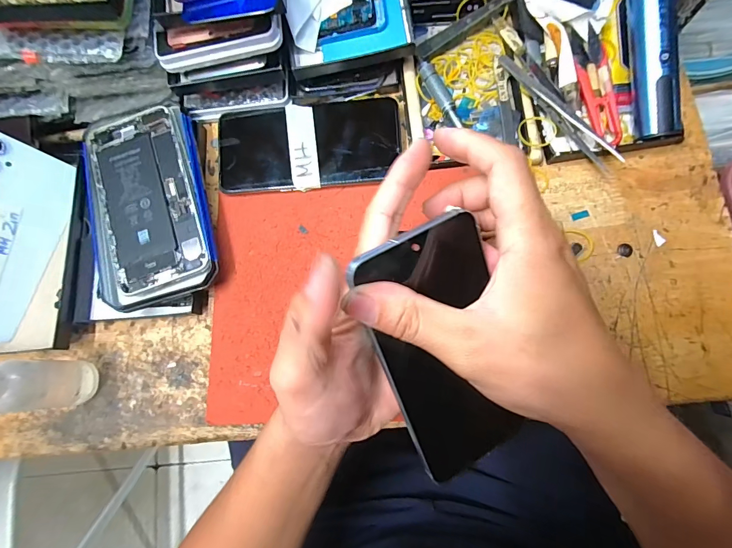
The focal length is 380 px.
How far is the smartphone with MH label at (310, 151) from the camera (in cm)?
32.8
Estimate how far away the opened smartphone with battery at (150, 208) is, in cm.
31.6
